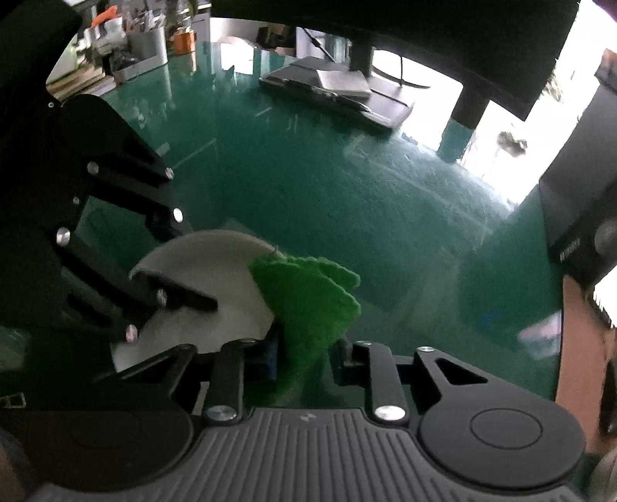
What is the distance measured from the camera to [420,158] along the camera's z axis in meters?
0.318

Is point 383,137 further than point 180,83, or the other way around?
point 180,83

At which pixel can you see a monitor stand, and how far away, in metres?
(468, 104), 0.467 metres

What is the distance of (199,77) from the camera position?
0.399 m

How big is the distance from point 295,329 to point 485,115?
737 mm

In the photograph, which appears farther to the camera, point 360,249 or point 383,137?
point 383,137

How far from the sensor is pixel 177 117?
32.1 centimetres

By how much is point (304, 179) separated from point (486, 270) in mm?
201

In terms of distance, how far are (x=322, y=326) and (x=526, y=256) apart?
286 millimetres

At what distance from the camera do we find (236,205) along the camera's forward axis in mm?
245

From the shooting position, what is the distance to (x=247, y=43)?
1.284 meters

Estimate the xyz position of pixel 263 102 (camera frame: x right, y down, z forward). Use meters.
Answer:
(-0.059, -0.225, 0.353)

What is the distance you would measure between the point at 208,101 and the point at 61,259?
1.134 ft

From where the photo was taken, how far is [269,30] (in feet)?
4.555

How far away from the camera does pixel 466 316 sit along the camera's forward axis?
0.690ft

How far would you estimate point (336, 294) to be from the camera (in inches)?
4.64

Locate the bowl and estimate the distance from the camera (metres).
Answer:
(204,270), 0.171 metres

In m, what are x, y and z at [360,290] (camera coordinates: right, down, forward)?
(0.042, 0.021, 0.214)

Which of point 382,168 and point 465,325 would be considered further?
point 382,168
